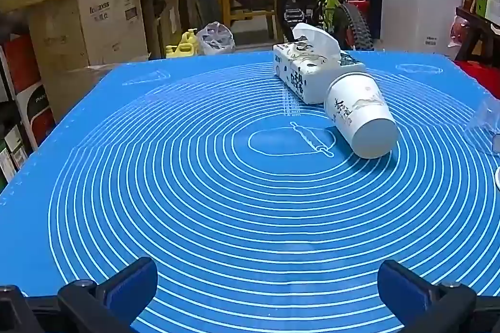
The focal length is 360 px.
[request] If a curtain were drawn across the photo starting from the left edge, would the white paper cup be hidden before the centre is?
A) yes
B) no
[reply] B) no
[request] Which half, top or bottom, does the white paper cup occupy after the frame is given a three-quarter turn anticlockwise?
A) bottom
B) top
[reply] A) bottom
